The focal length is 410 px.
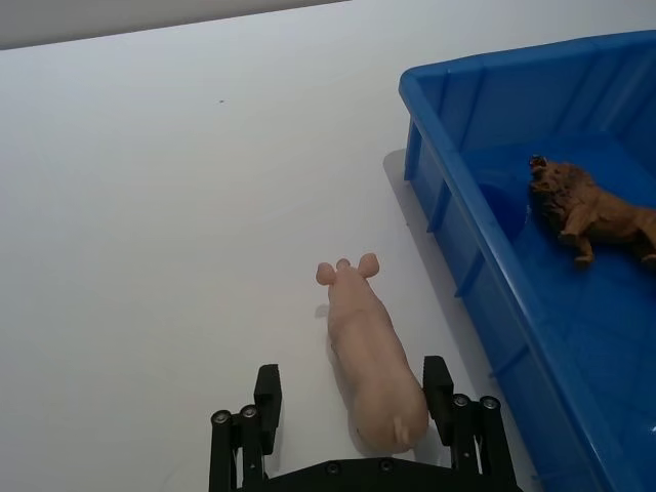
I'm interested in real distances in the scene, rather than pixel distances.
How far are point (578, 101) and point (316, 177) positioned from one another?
188 mm

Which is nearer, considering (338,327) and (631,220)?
(338,327)

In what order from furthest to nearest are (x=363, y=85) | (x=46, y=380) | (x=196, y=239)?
(x=363, y=85) → (x=196, y=239) → (x=46, y=380)

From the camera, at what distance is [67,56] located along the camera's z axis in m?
0.359

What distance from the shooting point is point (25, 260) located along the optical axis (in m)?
0.246

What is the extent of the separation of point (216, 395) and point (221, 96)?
23.5 cm

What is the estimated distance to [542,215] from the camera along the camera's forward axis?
25.0 cm

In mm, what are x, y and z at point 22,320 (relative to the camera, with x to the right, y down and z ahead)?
(-173, 45, 224)

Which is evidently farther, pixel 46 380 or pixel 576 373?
pixel 46 380

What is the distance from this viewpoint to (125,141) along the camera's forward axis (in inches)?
11.89

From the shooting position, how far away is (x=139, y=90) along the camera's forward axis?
334 millimetres

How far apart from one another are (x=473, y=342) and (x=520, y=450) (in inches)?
2.11

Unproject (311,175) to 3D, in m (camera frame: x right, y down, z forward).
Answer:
(-0.013, -0.045, 0.283)

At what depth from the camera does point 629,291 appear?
0.737ft

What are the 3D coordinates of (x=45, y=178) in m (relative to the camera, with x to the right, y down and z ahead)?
(-0.201, -0.043, 0.282)

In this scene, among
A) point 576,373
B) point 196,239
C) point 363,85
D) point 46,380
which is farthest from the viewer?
point 363,85

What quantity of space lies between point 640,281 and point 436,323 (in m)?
0.120

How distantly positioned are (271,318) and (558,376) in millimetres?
142

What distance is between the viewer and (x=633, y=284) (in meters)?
0.227

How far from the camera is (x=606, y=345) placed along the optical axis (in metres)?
0.208

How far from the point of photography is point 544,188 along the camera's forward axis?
0.241 meters

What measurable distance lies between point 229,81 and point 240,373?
0.246 metres

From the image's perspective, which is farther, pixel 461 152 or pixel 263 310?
pixel 461 152
